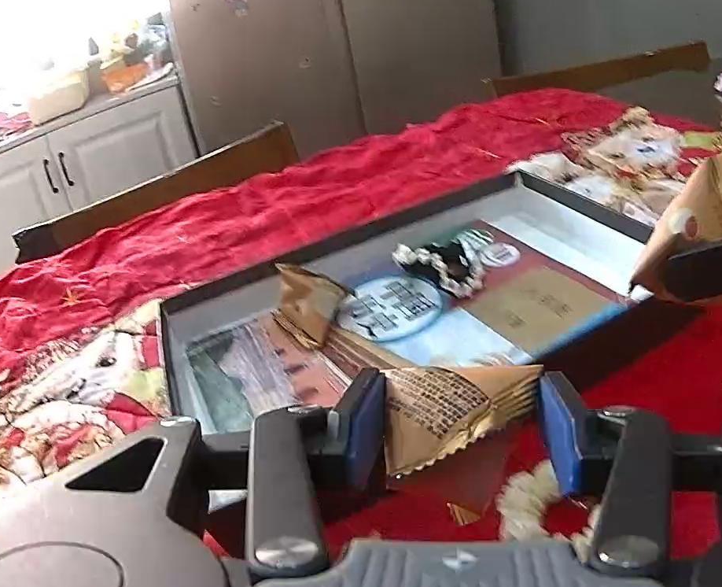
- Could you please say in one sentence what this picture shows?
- A robotic gripper holds a small brown and gold packet in front of a shallow box on a table covered with a red patterned cloth.
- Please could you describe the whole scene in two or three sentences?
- The view is indoors, looking over a gripper at a table draped in a red patterned cloth. A shallow box on the table holds a few small items, and more lie around it. Behind the table are wooden chairs, a white cabinet with dark handles and a bright area at the upper left.
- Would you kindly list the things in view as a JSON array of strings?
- ["gripper with blue pads", "brown and gold packets", "shallow box with dark edges", "black and white scrunchie", "cream scrunchie", "red patterned cloth", "wooden chairs", "white cabinet"]
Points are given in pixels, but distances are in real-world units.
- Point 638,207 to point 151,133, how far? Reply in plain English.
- They're about 63.7 inches apart.
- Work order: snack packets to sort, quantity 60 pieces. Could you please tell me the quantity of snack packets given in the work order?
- The work order gives a quantity of 60 pieces.
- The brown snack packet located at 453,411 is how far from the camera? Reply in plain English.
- Approximately 5.6 inches.
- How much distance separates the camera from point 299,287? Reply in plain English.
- Approximately 15.4 inches.
